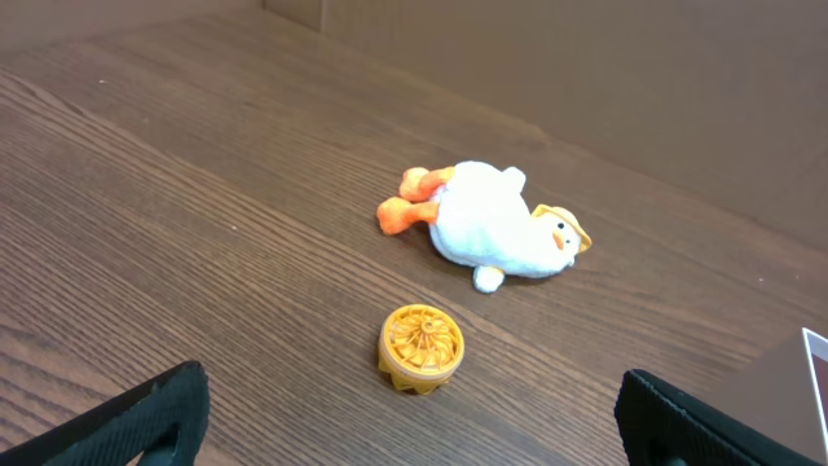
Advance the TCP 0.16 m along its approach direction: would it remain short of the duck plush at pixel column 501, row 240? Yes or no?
Yes
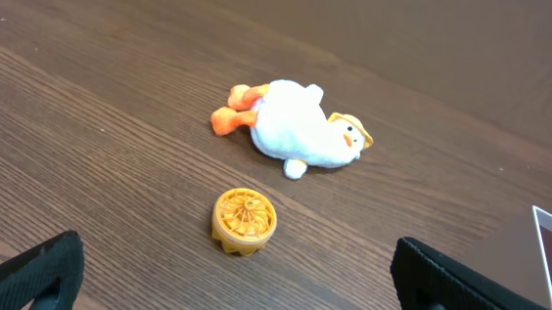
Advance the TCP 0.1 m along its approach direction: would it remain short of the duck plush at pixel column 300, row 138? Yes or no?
Yes
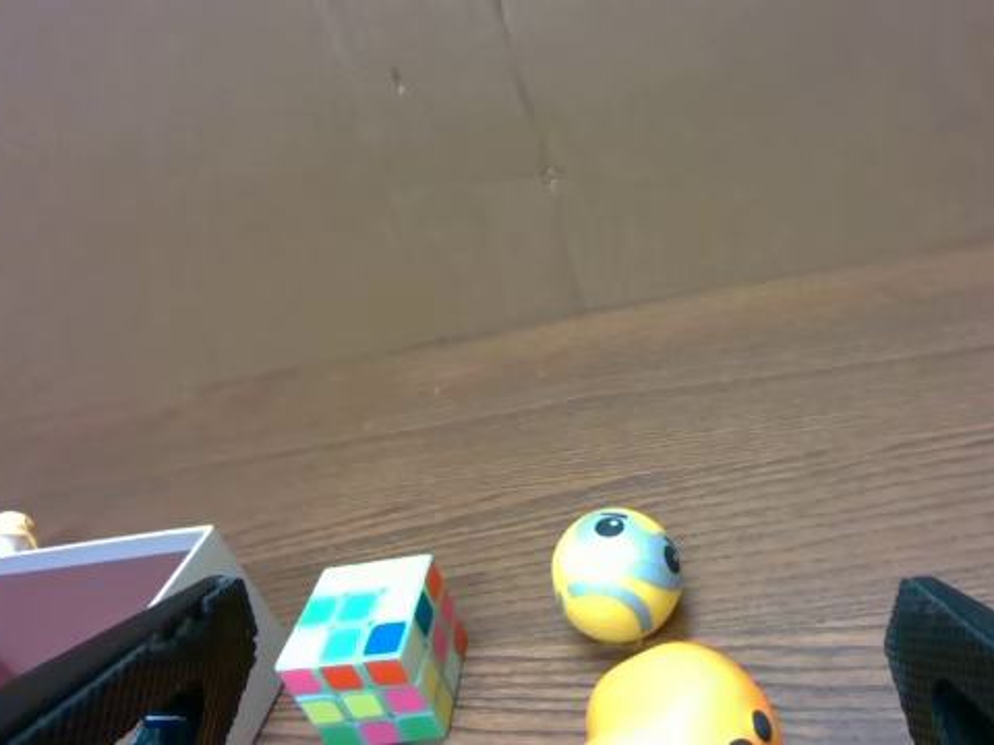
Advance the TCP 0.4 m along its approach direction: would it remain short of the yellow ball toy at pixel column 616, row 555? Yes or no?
No
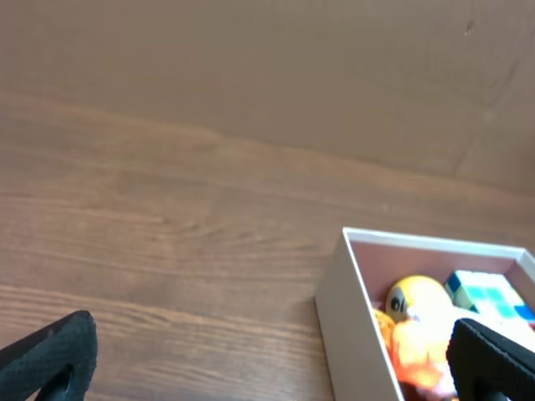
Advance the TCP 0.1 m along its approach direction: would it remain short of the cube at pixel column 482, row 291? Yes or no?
Yes
